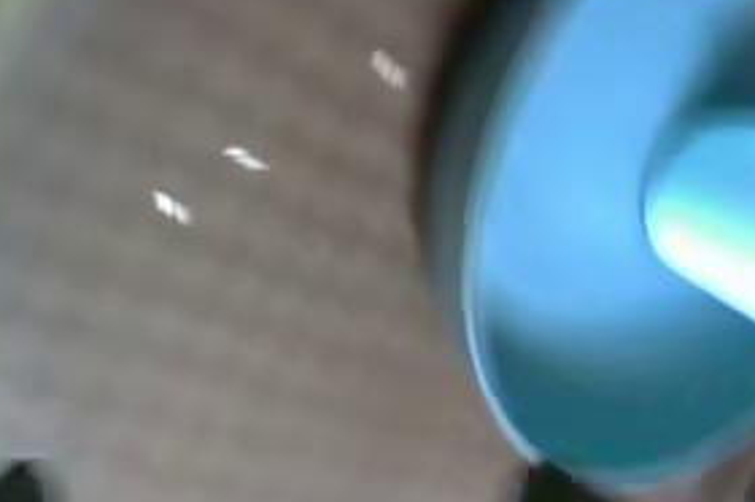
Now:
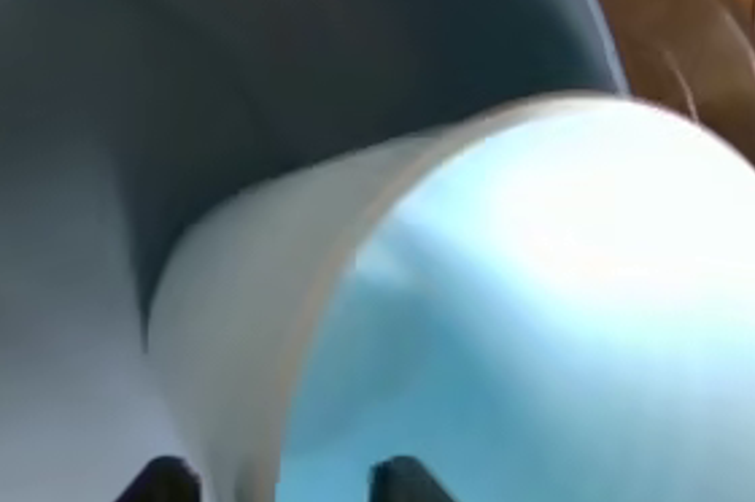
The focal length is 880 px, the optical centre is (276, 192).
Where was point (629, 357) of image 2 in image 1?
out of view
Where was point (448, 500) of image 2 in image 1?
on the gripper
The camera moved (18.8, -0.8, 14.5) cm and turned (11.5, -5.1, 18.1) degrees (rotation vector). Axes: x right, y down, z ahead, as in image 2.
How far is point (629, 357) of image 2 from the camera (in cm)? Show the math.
Same point in image 1: out of view, so can't triangulate
Depth ≈ 12.0 cm
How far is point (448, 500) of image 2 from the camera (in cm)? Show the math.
Same point in image 1: it moves with the camera, so can't triangulate
Depth ≈ 8.0 cm
